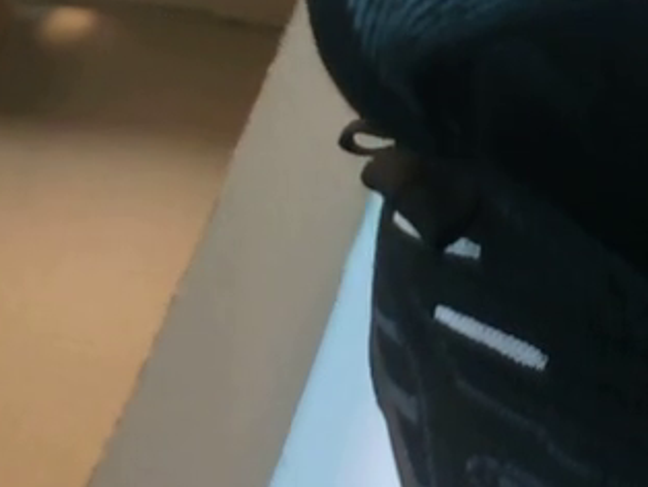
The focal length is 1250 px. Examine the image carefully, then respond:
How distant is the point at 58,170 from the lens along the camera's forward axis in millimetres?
564

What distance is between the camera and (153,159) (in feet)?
1.81

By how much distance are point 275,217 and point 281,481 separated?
11.7cm

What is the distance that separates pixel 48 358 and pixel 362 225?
0.14m

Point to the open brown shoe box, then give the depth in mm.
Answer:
[42,358], 524 mm

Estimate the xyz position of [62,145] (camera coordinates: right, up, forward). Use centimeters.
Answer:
(-11.6, 4.4, 56.9)

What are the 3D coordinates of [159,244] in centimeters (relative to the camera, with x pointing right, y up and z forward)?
(-6.8, 0.0, 53.1)

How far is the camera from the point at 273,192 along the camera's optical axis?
416 millimetres

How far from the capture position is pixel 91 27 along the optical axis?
0.59 metres

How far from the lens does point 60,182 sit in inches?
22.09

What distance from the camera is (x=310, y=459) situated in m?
0.48

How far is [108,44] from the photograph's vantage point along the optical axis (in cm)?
58.7

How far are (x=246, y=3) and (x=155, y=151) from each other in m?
0.08

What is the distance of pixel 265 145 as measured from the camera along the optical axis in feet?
1.31

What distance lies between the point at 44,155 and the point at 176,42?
0.255ft
